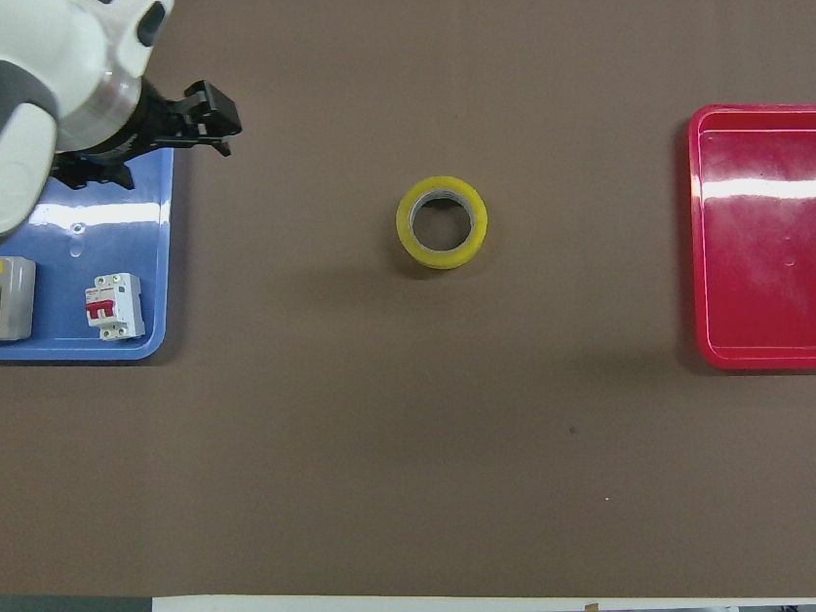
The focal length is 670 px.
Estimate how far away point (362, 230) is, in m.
0.862
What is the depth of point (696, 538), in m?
0.819
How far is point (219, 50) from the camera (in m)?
0.886
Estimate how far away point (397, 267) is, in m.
0.853
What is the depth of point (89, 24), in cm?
40.3
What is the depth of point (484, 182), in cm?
87.0
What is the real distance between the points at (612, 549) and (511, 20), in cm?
68.6
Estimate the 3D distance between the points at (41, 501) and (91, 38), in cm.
65.8
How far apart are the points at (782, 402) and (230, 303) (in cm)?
70.8
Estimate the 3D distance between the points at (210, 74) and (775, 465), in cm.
87.8
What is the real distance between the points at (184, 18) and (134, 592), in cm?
72.9
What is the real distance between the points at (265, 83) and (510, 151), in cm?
33.6
